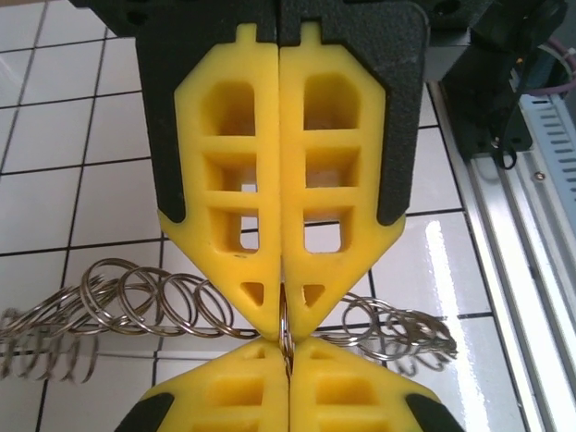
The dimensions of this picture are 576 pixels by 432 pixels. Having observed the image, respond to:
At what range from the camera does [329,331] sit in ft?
1.042

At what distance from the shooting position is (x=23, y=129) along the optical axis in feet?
1.445

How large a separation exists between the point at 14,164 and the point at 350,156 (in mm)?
481

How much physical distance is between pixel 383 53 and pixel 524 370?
1.075ft

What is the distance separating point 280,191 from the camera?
0.242 feet

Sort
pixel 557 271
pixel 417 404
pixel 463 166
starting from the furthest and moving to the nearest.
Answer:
pixel 463 166 → pixel 557 271 → pixel 417 404

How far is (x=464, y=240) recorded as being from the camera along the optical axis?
343 millimetres

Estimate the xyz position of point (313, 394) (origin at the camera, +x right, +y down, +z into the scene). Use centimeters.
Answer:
(0.5, 3.2, 6.4)

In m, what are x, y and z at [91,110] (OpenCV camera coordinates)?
(-0.241, -0.129, 0.444)

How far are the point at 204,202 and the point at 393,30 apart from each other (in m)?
0.047

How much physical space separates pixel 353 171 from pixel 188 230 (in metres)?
0.037

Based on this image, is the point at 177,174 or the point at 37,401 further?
the point at 37,401

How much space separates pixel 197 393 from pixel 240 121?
0.057m

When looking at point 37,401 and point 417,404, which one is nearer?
point 417,404

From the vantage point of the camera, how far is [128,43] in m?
0.484

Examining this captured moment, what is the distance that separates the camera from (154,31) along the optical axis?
67mm

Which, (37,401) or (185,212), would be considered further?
(37,401)

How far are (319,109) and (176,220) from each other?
3.9cm

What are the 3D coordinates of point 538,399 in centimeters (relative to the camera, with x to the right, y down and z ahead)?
(19.8, 14.5, 28.6)

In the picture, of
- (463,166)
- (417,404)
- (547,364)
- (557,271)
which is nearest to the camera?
(417,404)

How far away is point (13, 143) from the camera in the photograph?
43.3cm

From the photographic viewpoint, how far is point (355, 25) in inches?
2.55

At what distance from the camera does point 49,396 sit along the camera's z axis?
31.6 centimetres
